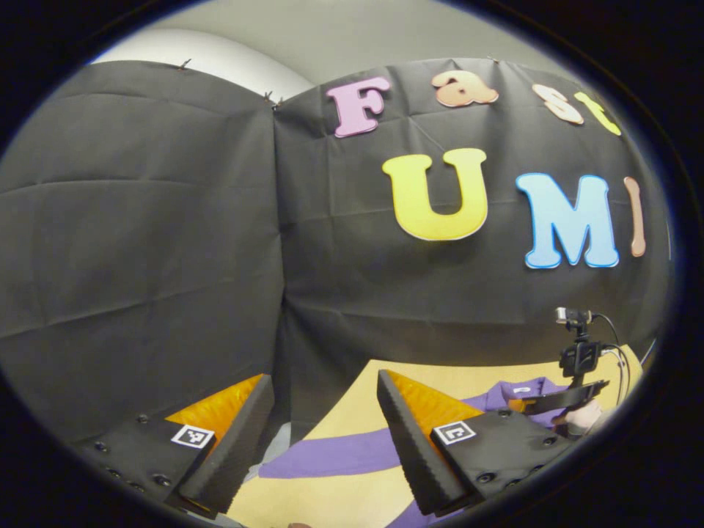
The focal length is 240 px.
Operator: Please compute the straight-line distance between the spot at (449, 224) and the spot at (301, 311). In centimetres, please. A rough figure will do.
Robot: 70
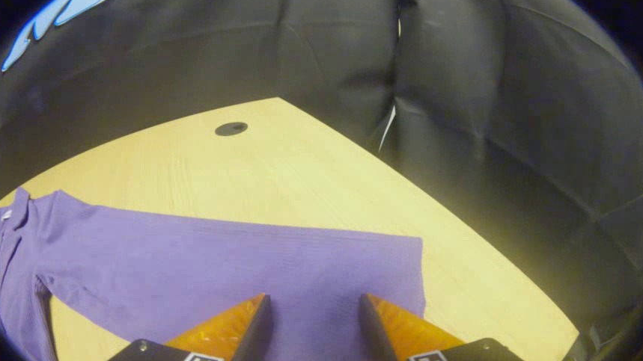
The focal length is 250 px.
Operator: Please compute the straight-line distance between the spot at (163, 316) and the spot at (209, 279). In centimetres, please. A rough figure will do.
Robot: 5
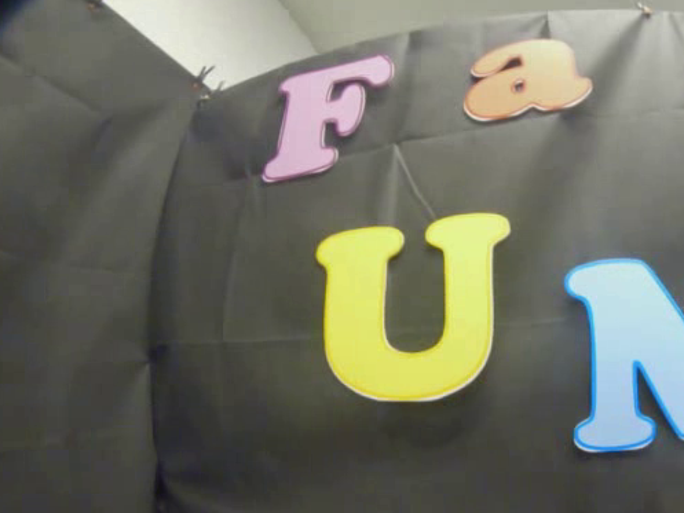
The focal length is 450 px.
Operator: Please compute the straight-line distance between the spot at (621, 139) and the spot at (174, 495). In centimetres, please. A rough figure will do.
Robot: 124
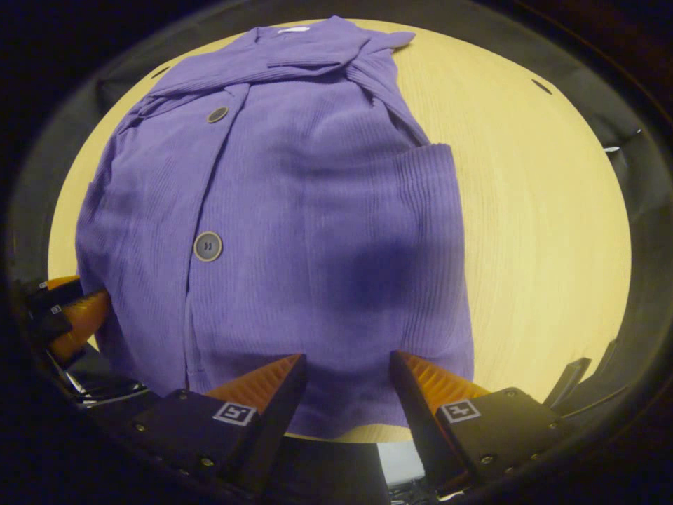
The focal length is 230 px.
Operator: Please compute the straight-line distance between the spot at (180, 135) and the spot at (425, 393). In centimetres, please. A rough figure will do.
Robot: 27
